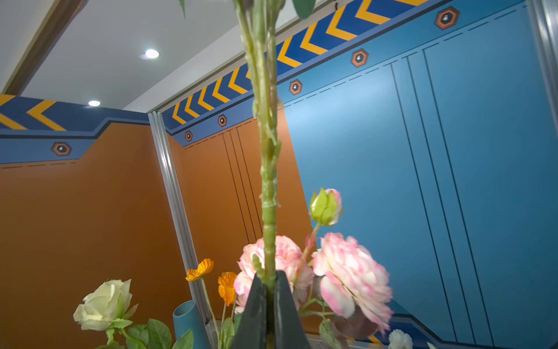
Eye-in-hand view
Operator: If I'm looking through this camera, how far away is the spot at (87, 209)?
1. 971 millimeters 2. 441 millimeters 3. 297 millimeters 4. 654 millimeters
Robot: 4
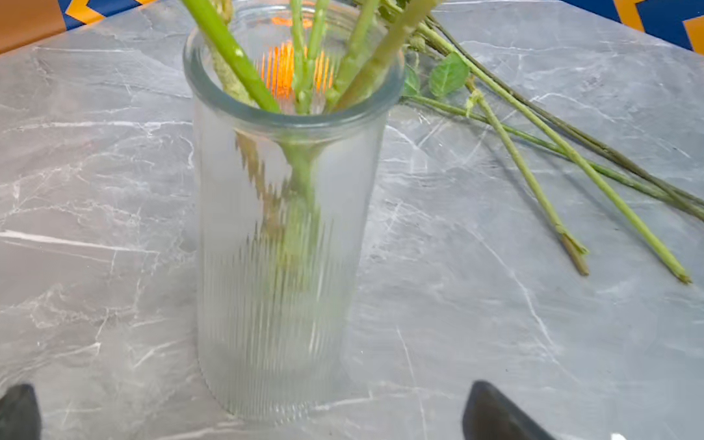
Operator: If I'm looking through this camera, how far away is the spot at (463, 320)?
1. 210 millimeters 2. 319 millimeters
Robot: 2
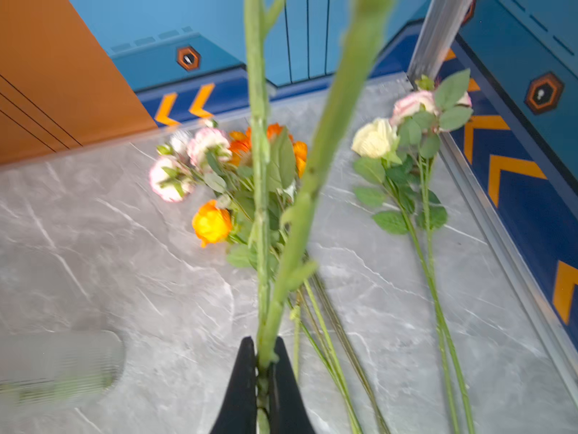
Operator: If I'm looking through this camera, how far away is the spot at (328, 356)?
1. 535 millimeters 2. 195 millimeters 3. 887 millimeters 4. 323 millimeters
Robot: 4
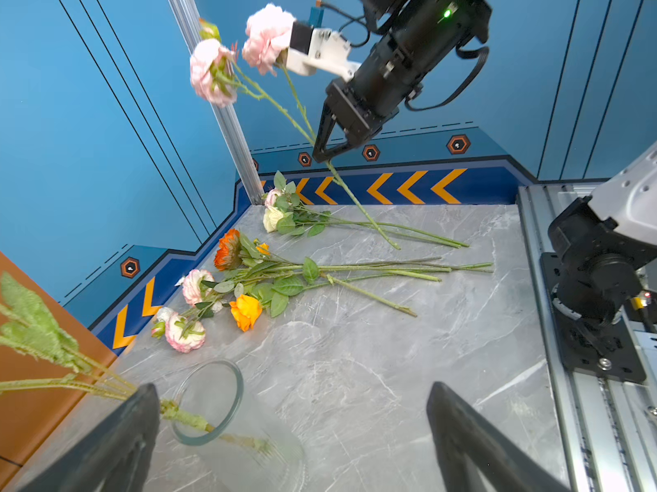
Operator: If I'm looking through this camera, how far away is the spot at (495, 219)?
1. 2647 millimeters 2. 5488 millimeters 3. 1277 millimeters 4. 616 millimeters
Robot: 4
